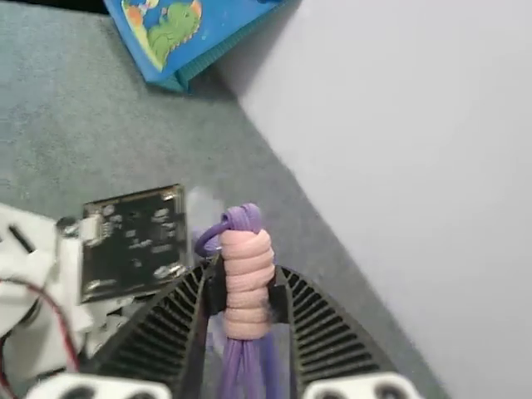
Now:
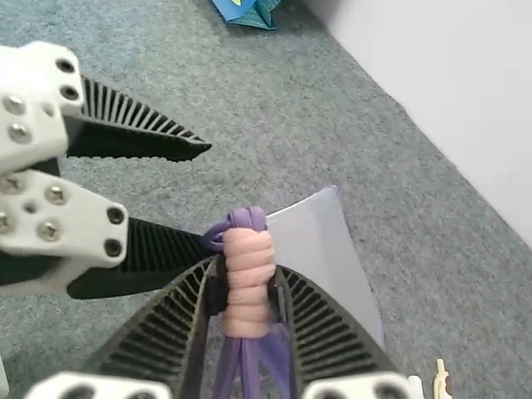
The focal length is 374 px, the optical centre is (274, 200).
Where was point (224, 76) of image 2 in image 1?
[137, 129]
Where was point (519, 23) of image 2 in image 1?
[375, 126]
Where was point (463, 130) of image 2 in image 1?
[335, 200]
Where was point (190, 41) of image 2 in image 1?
[109, 93]
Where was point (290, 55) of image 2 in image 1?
[200, 119]
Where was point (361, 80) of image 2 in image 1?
[259, 148]
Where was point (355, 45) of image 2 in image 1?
[258, 119]
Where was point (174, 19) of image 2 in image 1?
[96, 70]
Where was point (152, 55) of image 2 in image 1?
[70, 99]
